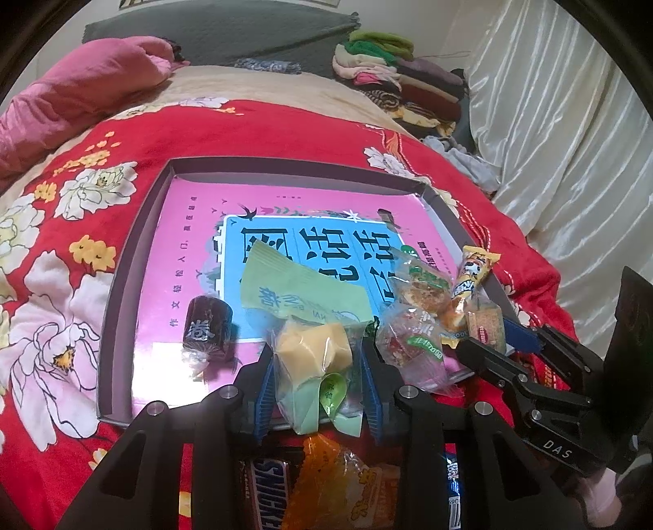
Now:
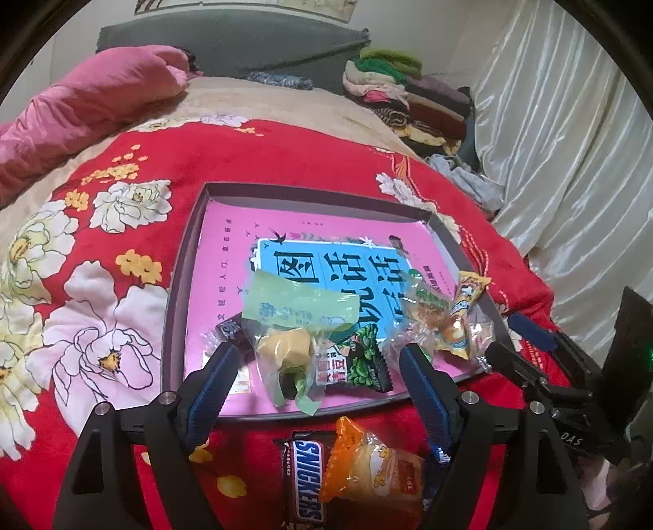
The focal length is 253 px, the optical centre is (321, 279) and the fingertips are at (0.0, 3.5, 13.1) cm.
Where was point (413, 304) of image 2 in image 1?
[406, 284]
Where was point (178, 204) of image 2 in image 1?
[143, 186]
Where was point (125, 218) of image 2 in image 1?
[84, 204]
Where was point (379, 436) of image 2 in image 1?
[360, 456]
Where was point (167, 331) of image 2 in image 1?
[108, 322]
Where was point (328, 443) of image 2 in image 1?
[297, 462]
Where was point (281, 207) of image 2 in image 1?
[254, 181]
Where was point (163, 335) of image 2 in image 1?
[102, 327]
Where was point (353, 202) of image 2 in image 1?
[336, 173]
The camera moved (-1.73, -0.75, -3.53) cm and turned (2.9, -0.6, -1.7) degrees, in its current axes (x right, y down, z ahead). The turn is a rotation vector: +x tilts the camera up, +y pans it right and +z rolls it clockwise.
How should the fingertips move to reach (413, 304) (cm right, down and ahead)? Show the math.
Same point in image 1: (406, 284)
Lens distortion: small
With the camera's turn undone = (406, 284) rotated by (-2.9, 0.6, 1.7) degrees = (409, 299)
Disparity in y = 299 − 304 = -5 px, too small to triangulate
Depth by eye ≈ 20.1 cm
Right of the camera ≈ 7.7 cm
Down from the camera ≈ 2.1 cm
From the fingertips = (right, down, depth) − fingertips = (7.7, 2.1, 20.1) − (0.0, 3.5, 13.1) = (7.7, -1.4, 7.0) cm
Between the fingers? no
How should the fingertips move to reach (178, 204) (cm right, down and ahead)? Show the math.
Same point in image 1: (143, 186)
Lens distortion: too large to triangulate
Depth by eye ≈ 23.8 cm
Right of the camera ≈ -15.7 cm
Down from the camera ≈ -8.2 cm
From the fingertips = (right, down, depth) − fingertips = (-15.7, -8.2, 23.8) − (0.0, 3.5, 13.1) = (-15.7, -11.7, 10.7) cm
Between the fingers? no
